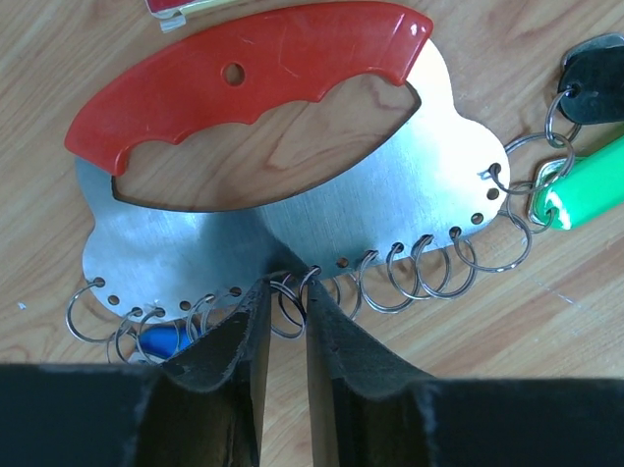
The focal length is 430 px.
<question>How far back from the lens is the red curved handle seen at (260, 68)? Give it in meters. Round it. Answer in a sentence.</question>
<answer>The distance between the lens and the red curved handle seen at (260, 68) is 0.13 m.</answer>
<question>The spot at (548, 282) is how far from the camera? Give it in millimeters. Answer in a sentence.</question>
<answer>The range from the camera to the spot at (548, 282) is 162 mm.</answer>
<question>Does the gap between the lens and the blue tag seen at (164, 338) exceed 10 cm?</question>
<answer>Yes.</answer>
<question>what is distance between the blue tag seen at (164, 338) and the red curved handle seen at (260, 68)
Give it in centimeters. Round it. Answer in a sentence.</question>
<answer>The vector from the blue tag seen at (164, 338) to the red curved handle seen at (260, 68) has a length of 11 cm.</answer>
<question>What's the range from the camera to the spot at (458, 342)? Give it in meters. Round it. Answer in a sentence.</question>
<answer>Looking through the camera, the spot at (458, 342) is about 0.17 m away.</answer>
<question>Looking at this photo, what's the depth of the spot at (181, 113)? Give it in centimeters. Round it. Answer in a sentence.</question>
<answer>The spot at (181, 113) sits 13 cm from the camera.</answer>
